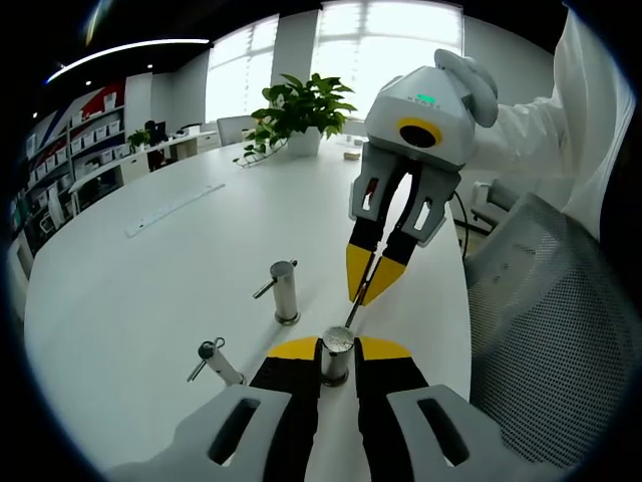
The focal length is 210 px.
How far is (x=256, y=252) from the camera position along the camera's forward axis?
281 mm

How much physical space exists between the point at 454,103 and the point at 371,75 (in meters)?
2.58

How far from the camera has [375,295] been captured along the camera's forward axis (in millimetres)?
162

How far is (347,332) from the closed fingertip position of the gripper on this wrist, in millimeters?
11

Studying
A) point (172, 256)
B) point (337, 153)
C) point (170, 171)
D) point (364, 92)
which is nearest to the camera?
point (172, 256)

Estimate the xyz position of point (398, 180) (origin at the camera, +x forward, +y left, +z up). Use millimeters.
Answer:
(165, -52, 54)

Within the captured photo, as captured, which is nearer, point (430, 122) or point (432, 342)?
point (430, 122)

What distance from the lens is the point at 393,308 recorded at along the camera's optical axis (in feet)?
0.73

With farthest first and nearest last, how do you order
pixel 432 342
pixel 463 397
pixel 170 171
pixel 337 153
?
pixel 337 153 > pixel 170 171 > pixel 432 342 > pixel 463 397

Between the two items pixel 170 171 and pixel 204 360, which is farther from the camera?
pixel 170 171

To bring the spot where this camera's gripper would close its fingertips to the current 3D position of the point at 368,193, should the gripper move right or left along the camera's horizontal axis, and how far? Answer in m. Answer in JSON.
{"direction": "right", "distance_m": 0.023}

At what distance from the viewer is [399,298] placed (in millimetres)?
237

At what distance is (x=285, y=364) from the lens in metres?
0.08

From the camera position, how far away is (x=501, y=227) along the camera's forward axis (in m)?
0.25

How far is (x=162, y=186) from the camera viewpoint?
0.50 meters

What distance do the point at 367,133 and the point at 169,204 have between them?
1.625 feet

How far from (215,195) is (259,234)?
0.23 metres

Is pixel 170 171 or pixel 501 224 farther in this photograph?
pixel 170 171

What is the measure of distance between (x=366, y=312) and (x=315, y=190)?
351 millimetres

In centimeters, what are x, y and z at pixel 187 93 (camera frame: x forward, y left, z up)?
(284.7, 320.2, 327.6)

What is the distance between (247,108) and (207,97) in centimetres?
125.4

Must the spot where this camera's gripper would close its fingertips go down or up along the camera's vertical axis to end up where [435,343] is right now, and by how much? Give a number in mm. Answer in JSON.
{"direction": "down", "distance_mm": 43}

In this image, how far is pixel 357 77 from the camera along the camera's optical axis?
1901mm

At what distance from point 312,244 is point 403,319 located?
167mm

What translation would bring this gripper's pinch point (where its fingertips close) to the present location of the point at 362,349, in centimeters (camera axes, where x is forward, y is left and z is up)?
(-2.2, -1.0, 0.8)

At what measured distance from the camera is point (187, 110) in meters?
3.06

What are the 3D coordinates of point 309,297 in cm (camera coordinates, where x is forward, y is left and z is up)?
(22.7, 2.8, -5.7)
